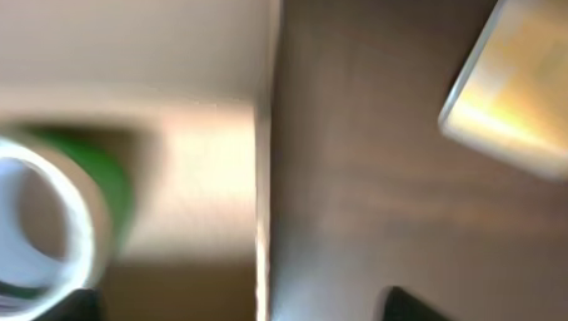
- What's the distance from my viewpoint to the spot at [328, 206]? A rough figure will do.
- 10 inches
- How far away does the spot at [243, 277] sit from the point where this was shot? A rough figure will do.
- 10 inches
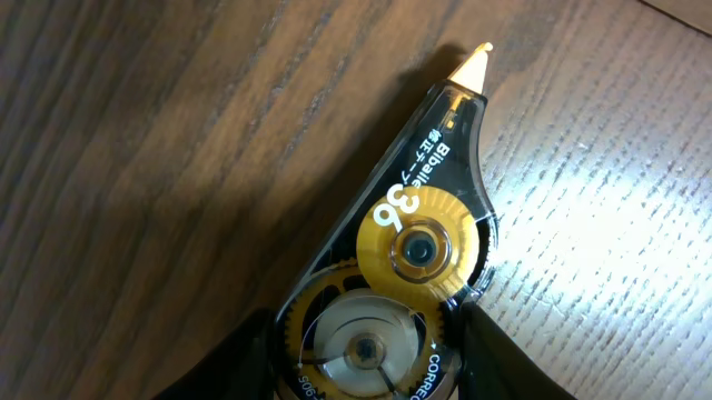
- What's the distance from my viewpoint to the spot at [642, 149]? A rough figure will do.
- 4 inches
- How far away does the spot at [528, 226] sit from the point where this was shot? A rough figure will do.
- 4 inches
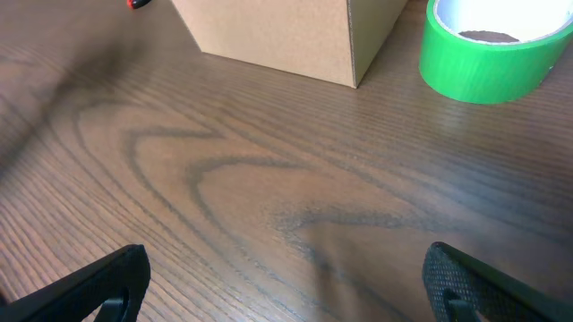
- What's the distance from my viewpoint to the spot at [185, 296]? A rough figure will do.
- 8 inches
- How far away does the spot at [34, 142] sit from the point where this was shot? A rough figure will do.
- 13 inches
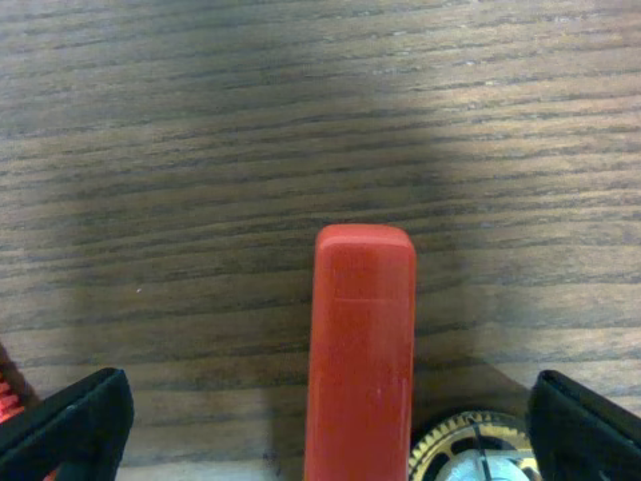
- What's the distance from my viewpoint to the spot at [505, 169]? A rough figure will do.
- 5 inches
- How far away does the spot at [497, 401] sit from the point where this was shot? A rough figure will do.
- 5 inches
